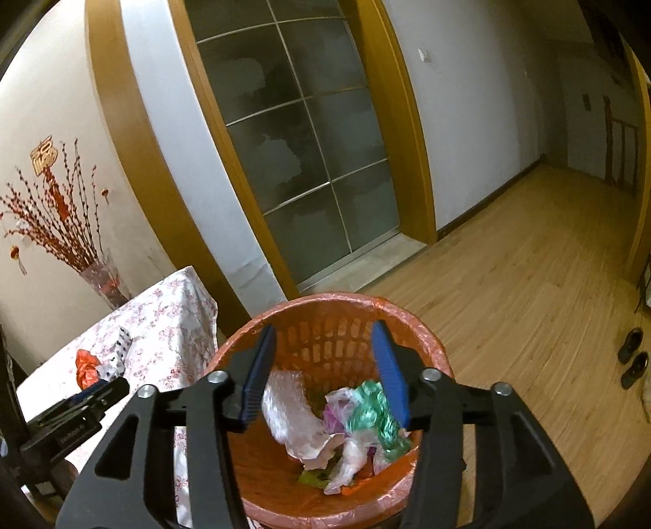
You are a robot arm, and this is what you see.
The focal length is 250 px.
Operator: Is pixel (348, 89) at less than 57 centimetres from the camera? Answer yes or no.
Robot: no
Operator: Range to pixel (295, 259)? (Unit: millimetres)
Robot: around 1491 millimetres
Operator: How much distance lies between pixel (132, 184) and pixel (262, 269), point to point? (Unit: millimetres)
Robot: around 666 millimetres
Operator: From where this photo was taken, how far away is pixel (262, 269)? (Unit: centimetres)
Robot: around 108.9 centimetres
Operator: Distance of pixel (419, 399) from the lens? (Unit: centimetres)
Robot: around 6.8 centimetres
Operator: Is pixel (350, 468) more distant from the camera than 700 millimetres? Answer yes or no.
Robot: no
